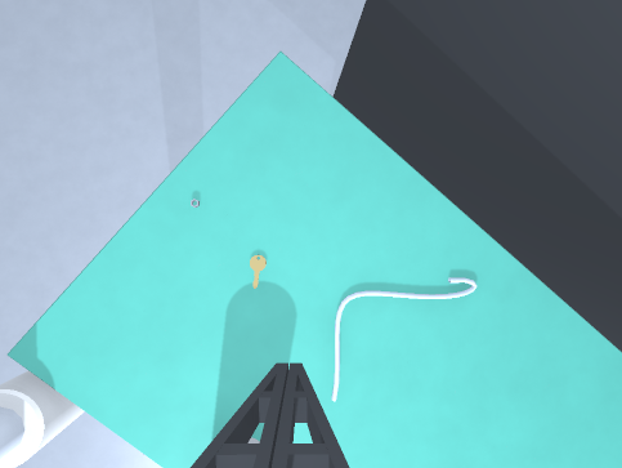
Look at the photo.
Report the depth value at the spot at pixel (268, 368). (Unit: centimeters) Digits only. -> 38.4
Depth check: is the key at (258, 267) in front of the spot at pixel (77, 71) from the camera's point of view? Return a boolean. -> true
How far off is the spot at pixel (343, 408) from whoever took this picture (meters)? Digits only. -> 0.391
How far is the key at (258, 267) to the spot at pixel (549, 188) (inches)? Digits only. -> 26.0
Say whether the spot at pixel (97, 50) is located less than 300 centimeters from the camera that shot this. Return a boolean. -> true
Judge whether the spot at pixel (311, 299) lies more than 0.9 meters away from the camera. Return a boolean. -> false
